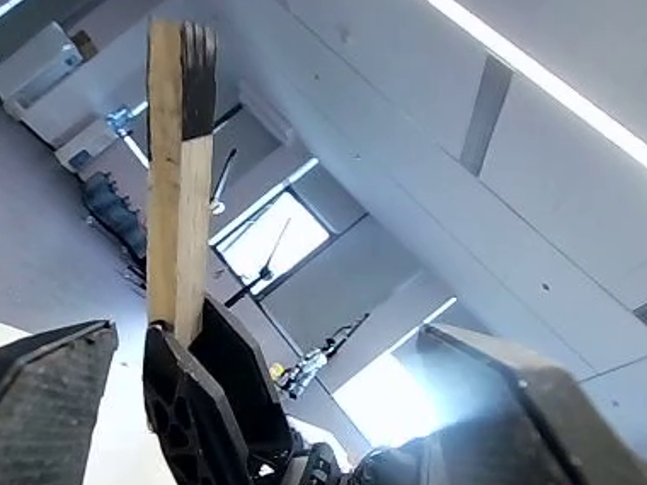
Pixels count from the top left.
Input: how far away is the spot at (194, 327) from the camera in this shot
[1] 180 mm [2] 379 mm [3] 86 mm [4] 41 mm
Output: [1]
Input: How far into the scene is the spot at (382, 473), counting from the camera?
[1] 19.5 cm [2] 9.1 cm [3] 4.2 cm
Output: [1]
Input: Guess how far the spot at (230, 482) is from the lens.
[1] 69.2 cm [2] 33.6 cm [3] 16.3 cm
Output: [3]
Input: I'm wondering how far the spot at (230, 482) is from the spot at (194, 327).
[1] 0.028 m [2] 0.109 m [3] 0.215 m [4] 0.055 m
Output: [4]
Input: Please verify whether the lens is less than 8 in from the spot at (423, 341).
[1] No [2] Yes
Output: [2]
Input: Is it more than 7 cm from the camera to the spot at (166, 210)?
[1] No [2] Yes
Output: [2]
